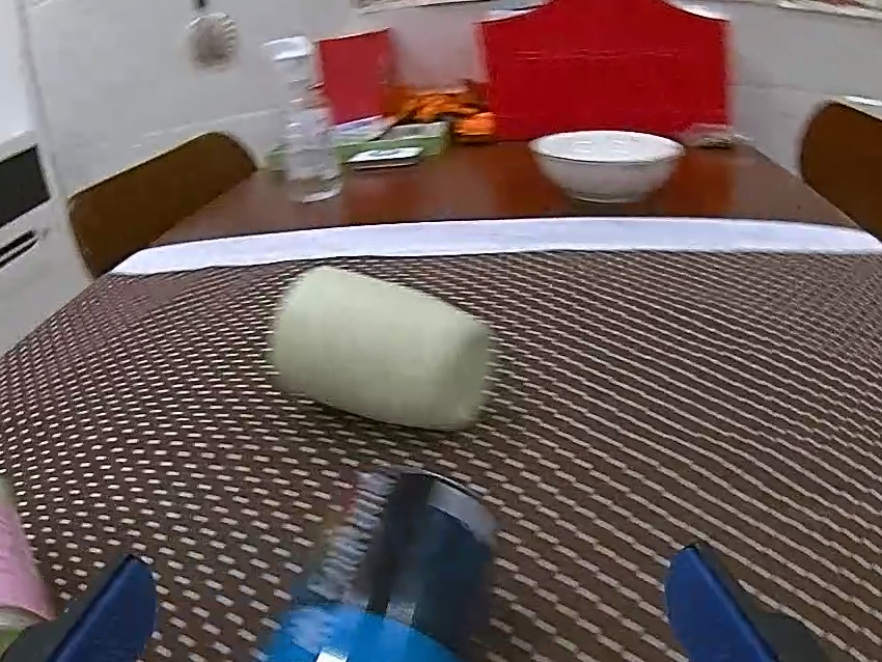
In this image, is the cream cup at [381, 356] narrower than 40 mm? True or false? false
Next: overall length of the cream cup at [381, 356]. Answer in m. ~0.124 m
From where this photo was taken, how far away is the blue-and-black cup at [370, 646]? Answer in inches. ~6.6 in
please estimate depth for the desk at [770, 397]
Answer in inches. ~13.2 in
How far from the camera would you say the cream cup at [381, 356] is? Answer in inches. ~12.8 in
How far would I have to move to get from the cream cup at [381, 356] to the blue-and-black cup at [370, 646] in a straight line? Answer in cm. ~18.0 cm
